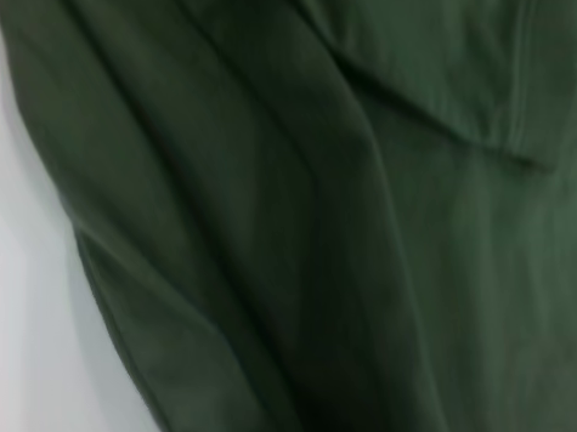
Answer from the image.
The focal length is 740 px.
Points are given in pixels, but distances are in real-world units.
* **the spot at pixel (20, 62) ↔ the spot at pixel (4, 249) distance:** 4.4 cm
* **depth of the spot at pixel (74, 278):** 17.9 cm
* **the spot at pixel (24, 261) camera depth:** 17.1 cm
